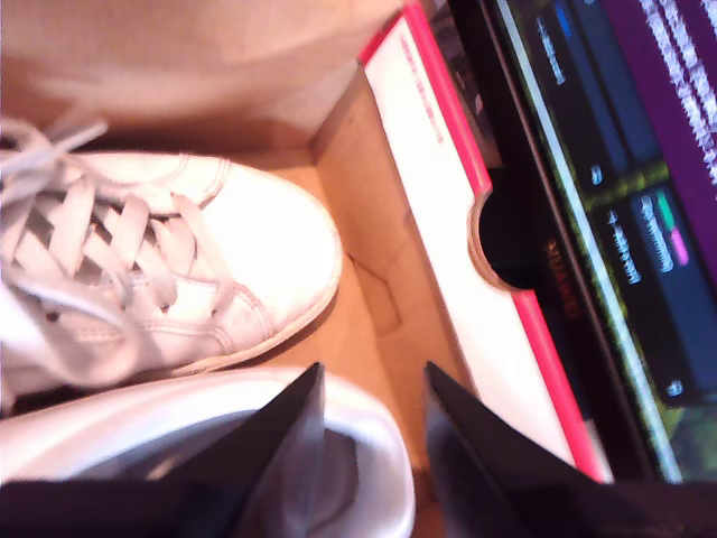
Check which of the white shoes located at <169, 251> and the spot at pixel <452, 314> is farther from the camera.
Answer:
The more distant is the spot at pixel <452, 314>.
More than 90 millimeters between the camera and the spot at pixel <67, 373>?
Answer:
yes
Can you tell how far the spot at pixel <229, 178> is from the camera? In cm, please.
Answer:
The camera is 21.8 centimeters from the spot at pixel <229, 178>.
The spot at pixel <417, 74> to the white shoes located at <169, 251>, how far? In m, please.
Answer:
About 0.119 meters apart.
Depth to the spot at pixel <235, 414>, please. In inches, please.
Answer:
Close to 6.4 inches.
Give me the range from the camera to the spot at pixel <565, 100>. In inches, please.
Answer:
The camera is 7.7 inches from the spot at pixel <565, 100>.
